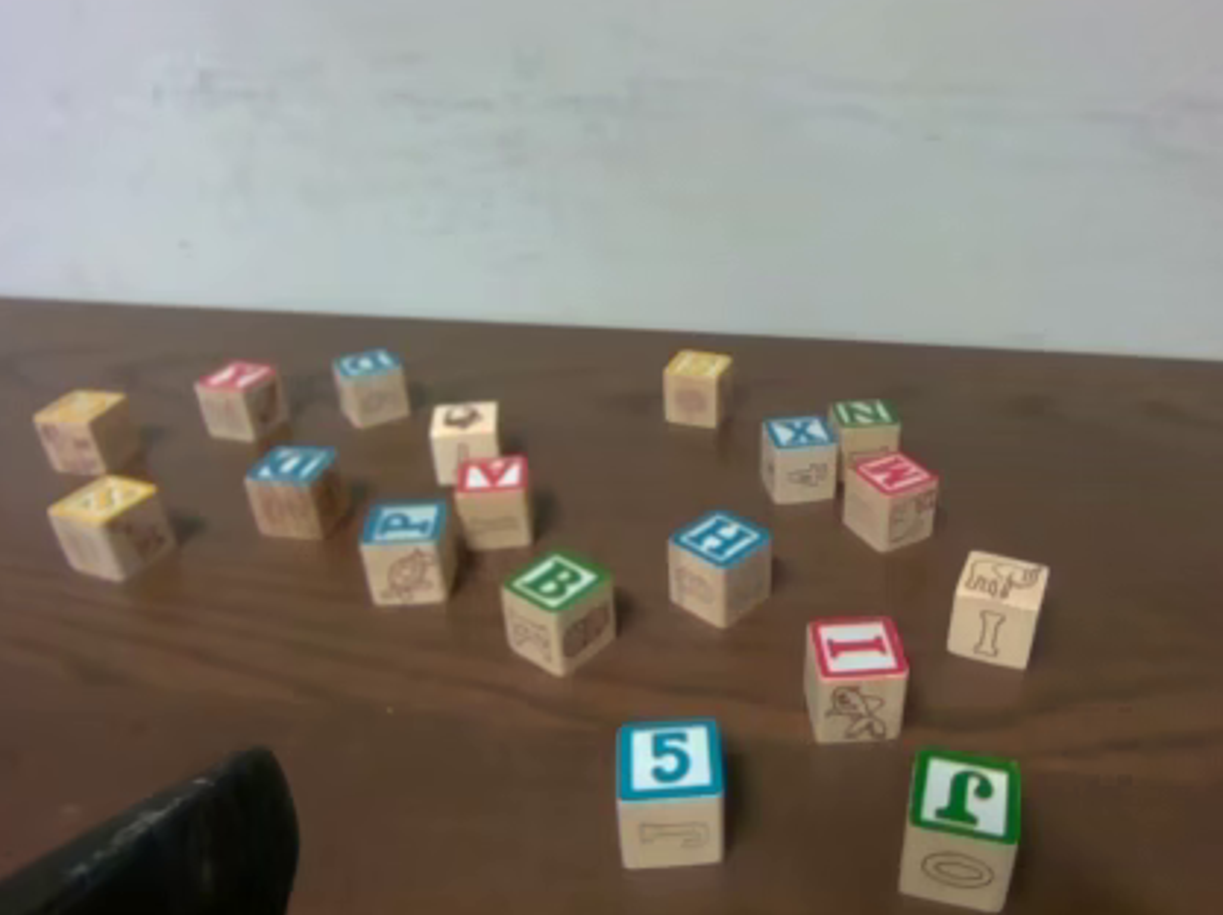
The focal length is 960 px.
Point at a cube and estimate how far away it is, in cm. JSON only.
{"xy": [720, 544], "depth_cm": 36.9}
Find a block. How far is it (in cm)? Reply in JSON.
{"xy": [667, 755], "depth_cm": 27.6}
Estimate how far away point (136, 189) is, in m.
0.62
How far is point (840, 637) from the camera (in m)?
0.32
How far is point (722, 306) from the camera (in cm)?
61.3
